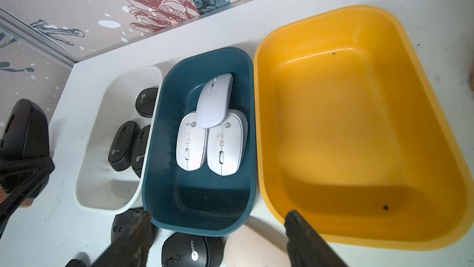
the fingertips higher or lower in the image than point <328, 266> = higher
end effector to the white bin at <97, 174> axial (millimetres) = 215
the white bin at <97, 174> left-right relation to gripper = left
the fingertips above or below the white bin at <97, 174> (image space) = below
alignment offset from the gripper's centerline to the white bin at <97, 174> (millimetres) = 242 left, then 176 down
